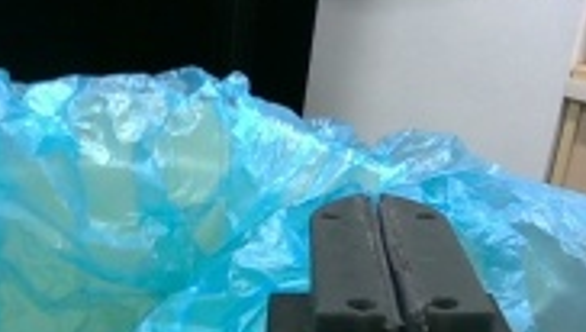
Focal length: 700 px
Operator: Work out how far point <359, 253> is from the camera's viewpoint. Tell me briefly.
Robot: The camera is 10.8cm from point <359, 253>.
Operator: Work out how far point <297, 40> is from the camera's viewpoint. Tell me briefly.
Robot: The camera is 161.6cm from point <297, 40>.
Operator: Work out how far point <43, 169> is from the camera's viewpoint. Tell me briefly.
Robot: The camera is 21.1cm from point <43, 169>.
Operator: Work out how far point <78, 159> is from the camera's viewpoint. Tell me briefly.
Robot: The camera is 21.5cm from point <78, 159>.
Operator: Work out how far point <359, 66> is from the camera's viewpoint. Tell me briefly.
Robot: The camera is 181.4cm from point <359, 66>.
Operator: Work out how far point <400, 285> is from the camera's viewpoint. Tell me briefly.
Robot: The camera is 9.3cm from point <400, 285>.
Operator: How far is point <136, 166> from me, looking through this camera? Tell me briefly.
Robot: I'd estimate 21.9cm.
